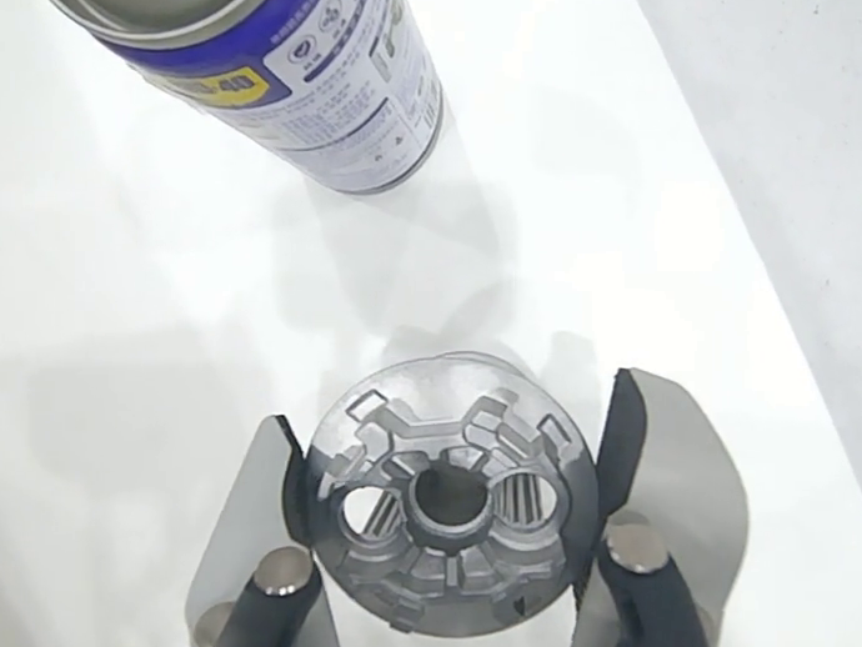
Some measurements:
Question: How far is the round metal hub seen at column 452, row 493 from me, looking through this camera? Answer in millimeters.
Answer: 101

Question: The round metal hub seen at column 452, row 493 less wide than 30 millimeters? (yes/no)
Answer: No.

